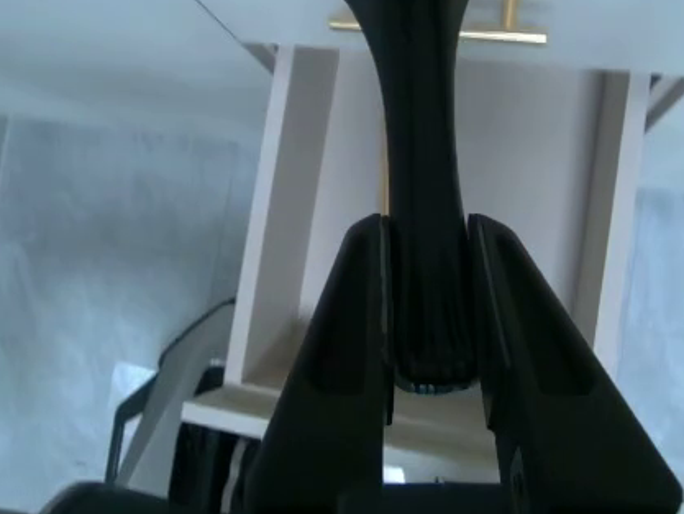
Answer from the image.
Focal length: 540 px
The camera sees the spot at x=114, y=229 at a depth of 1.214 meters.
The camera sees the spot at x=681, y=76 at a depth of 0.363 meters.
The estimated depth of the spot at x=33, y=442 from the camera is 1.284 meters.
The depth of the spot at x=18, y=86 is 0.678 meters.
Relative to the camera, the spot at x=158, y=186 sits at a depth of 1.184 meters.
